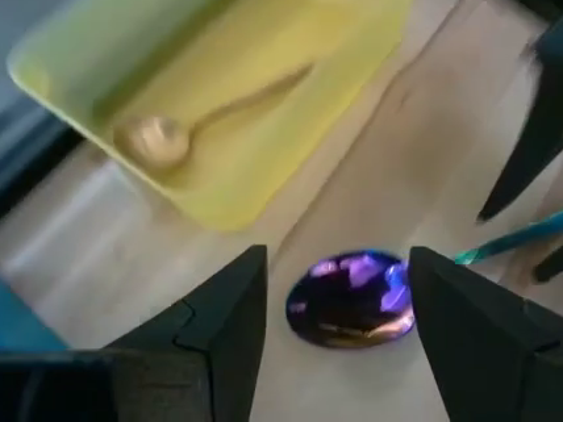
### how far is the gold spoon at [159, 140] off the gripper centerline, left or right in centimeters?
left by 8.5 cm

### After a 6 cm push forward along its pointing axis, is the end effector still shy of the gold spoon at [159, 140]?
yes

